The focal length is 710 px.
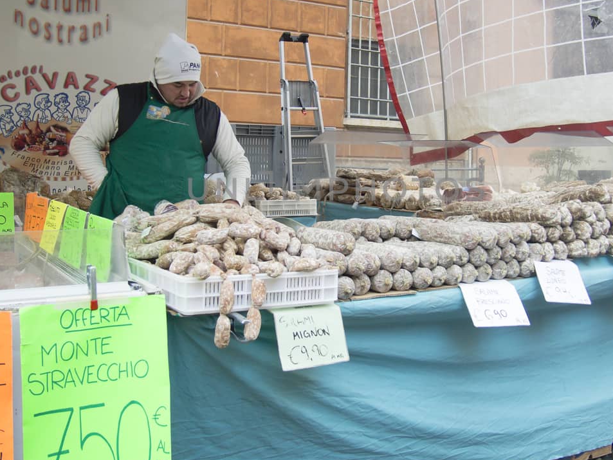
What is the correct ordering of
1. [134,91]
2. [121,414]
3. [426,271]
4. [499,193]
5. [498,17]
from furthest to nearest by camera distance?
1. [498,17]
2. [499,193]
3. [134,91]
4. [426,271]
5. [121,414]

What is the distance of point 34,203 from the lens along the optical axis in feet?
9.80

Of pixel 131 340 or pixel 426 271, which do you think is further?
pixel 426 271

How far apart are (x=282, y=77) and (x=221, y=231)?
4.72m

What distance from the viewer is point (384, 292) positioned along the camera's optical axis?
7.82 feet

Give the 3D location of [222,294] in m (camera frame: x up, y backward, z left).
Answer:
(-0.17, -1.92, 0.22)

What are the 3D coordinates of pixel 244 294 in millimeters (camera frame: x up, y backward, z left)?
(-178, -1987, 170)

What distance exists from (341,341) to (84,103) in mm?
3311

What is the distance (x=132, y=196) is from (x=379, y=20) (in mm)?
3120

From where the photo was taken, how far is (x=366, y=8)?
32.4 ft

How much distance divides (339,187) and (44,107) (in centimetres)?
207

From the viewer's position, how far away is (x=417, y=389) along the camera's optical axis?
2479mm

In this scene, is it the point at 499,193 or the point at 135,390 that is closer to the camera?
the point at 135,390

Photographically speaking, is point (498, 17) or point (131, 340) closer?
point (131, 340)

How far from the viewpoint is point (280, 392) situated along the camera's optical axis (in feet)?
7.24

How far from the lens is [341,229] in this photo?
2.82 meters

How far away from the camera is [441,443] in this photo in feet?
8.43

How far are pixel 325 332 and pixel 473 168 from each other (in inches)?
98.4

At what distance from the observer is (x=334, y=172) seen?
17.5 ft

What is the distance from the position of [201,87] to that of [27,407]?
2.35m

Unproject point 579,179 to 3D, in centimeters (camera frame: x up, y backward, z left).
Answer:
(31, -424, -166)

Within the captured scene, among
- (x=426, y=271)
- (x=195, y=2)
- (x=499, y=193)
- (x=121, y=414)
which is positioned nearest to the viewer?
(x=121, y=414)

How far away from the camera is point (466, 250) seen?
2.61m
